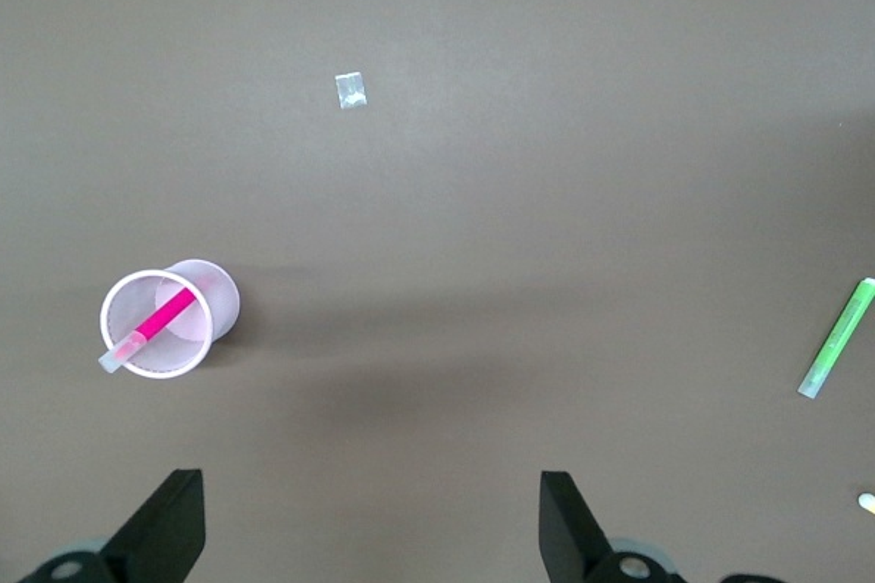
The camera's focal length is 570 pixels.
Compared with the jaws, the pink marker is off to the left.
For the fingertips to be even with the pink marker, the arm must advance 29 cm.
